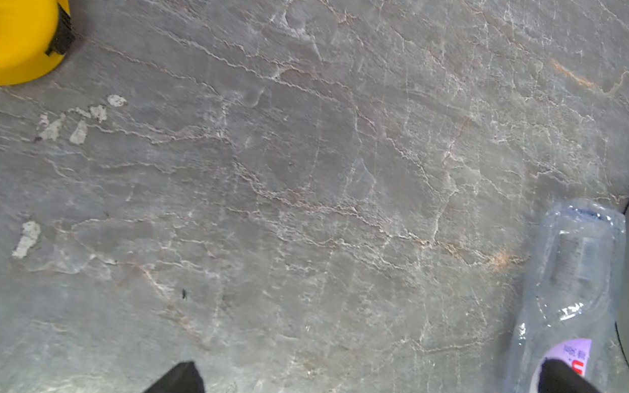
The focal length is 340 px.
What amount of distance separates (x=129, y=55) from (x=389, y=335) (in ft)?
0.668

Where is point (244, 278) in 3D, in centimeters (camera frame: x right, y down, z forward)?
(-3.6, 4.1, 19.0)

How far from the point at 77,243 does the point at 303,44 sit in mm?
150

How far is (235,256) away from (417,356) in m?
0.129

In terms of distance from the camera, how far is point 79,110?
17.6cm

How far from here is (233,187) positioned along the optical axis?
0.192 m

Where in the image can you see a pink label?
(573, 353)

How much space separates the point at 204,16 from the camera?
0.632 ft

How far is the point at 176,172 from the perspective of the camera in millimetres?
185

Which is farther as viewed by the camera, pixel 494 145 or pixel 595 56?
pixel 595 56

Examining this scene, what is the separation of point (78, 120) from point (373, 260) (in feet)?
0.546

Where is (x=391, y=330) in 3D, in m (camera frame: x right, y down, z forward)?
(0.050, 0.078, 0.210)

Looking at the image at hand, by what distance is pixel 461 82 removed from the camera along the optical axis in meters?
0.236

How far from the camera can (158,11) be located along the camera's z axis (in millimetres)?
187

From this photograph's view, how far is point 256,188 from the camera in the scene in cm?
19.5

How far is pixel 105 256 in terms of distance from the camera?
0.175 metres

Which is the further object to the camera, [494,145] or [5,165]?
[494,145]

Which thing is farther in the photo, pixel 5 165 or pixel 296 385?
pixel 296 385
